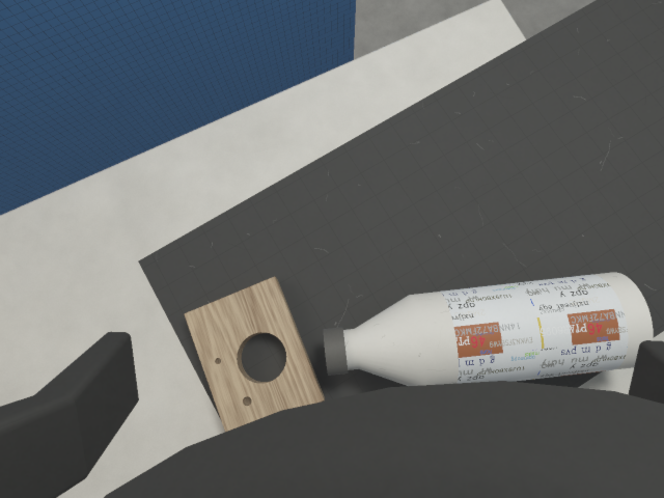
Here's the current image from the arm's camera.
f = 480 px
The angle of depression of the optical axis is 78 degrees.
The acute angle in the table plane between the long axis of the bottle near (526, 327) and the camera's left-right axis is 6 degrees.
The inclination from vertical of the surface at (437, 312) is 59 degrees.
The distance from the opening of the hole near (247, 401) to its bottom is 0.7 cm.
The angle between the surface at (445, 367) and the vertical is 57 degrees.
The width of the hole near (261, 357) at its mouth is 3.4 cm.
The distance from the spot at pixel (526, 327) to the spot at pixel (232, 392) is 19.4 cm.
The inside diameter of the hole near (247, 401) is 0.6 cm.
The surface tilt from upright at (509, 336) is 85 degrees.
